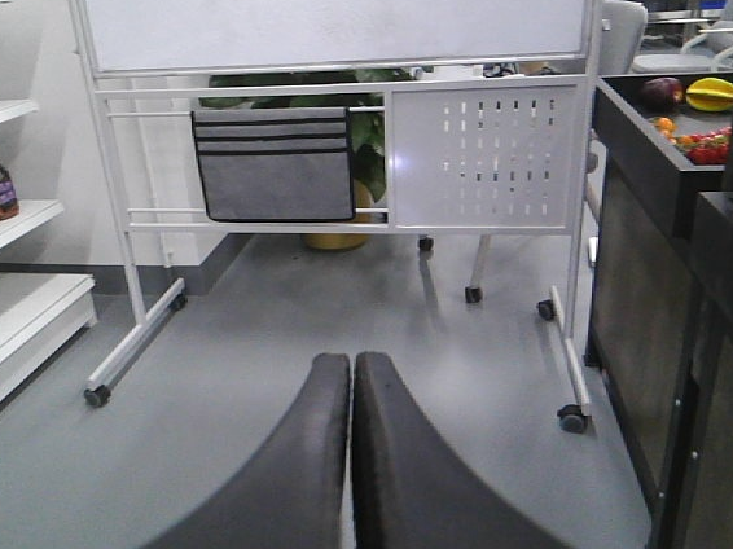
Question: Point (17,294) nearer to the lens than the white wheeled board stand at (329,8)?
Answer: no

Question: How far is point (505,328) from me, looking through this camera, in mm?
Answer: I'd say 1925 mm.

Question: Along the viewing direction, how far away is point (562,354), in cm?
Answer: Point (562,354) sits about 179.5 cm away.

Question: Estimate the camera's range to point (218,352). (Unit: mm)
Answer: 1886 mm or so.

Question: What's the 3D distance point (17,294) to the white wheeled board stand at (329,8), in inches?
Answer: approx 50.6 in

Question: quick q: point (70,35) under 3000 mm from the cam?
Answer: yes

